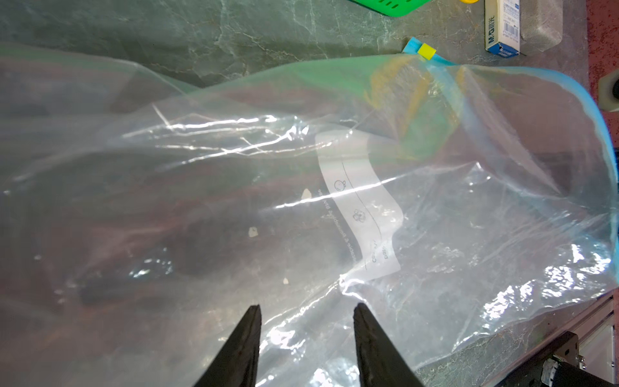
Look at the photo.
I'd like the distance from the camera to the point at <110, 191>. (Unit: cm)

12.3 centimeters

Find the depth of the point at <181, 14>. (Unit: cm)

13.8 centimeters

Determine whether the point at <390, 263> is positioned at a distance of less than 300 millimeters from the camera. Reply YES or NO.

YES

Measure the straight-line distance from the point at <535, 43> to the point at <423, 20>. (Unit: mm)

189 millimeters

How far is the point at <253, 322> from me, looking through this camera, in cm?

8.3 centimeters

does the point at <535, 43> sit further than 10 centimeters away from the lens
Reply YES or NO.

YES

